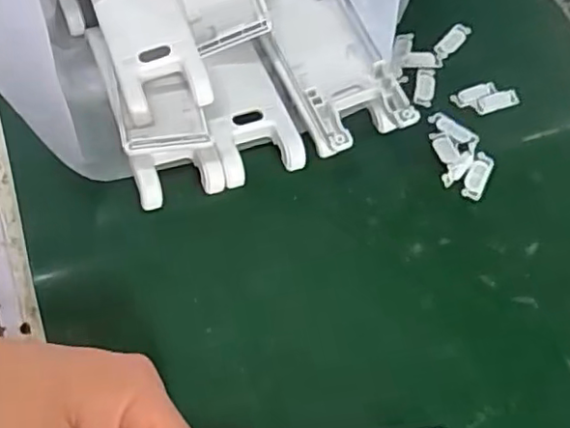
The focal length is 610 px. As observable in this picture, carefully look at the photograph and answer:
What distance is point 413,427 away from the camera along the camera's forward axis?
0.266 m

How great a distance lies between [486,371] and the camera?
0.927 ft

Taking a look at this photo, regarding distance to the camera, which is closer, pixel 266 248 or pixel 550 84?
pixel 266 248

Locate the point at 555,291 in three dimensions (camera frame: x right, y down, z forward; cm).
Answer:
(10.9, 3.0, 30.3)

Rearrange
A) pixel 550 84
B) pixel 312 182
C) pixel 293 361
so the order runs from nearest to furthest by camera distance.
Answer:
pixel 293 361 → pixel 312 182 → pixel 550 84

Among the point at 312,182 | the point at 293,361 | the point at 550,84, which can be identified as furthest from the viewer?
the point at 550,84

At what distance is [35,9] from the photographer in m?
0.195

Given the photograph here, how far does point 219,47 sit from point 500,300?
0.537ft

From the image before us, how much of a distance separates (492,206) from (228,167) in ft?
0.387

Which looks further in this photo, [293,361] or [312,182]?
[312,182]

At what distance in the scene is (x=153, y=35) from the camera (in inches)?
10.48

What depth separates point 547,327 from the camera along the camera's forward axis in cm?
29.8

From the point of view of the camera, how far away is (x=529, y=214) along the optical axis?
0.309 meters

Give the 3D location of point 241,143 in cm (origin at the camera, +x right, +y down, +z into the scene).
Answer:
(-2.2, -3.3, 28.6)

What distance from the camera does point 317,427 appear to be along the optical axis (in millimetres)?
257

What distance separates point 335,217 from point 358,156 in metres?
0.033

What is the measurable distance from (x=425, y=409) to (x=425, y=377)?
1.2 centimetres

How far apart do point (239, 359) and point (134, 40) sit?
14.5 cm

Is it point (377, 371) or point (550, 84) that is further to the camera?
point (550, 84)

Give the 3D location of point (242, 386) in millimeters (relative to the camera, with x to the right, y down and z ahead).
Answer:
(-20, 67, 255)

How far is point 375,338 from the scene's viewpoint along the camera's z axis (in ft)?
0.898

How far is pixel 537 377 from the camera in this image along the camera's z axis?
0.946ft

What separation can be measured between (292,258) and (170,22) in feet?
0.389
